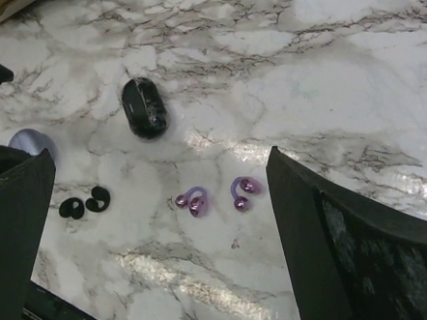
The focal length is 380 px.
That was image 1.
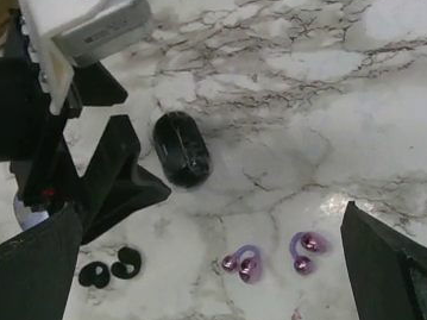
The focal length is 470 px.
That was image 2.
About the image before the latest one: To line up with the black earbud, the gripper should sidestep left.
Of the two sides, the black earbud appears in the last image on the left.
